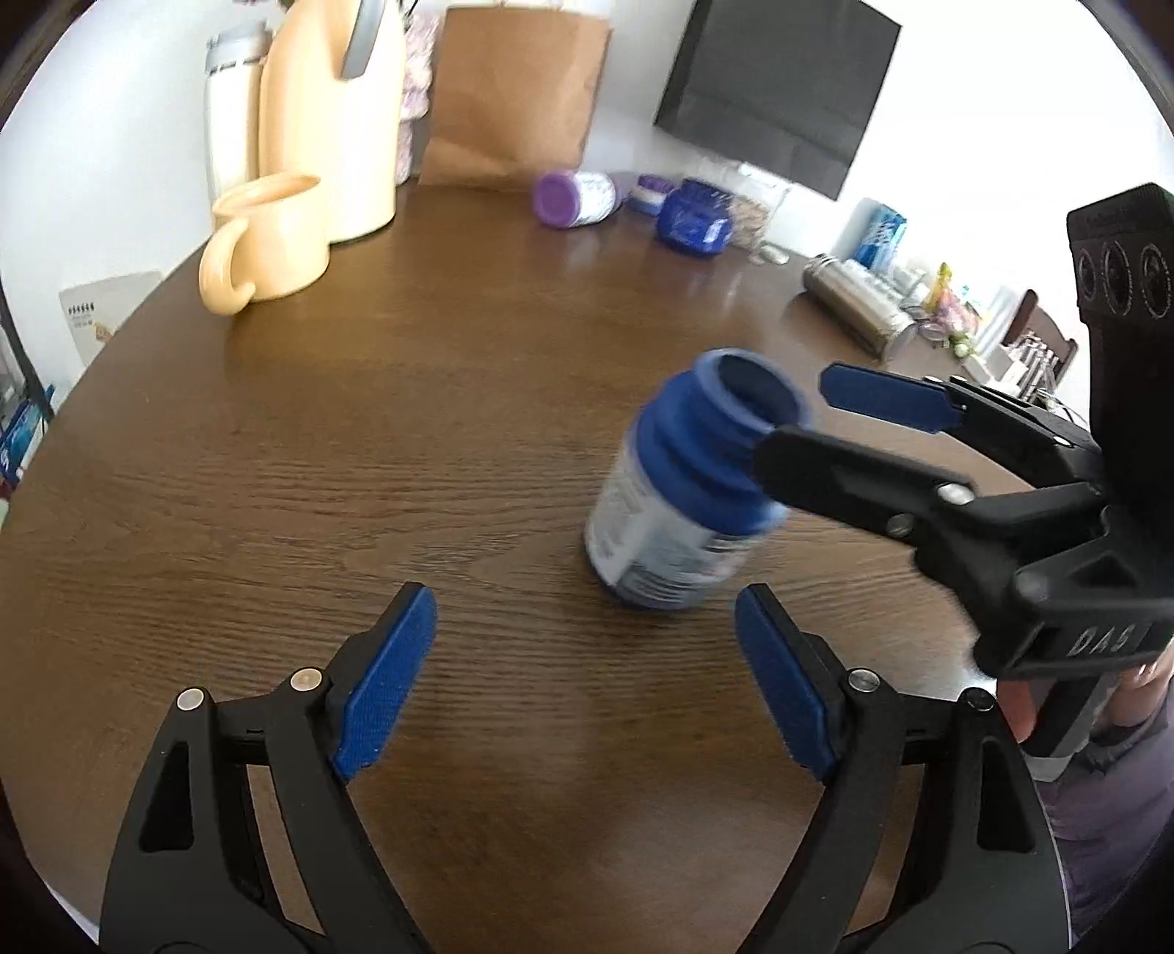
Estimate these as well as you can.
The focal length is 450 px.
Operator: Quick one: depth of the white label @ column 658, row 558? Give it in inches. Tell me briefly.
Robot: Close to 5.8 inches.
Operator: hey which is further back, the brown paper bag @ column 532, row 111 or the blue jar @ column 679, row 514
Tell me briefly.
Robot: I think the brown paper bag.
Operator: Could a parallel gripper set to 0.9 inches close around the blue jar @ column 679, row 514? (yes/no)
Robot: No
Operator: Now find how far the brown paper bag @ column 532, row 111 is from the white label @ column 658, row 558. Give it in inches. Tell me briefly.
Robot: About 20.9 inches apart.
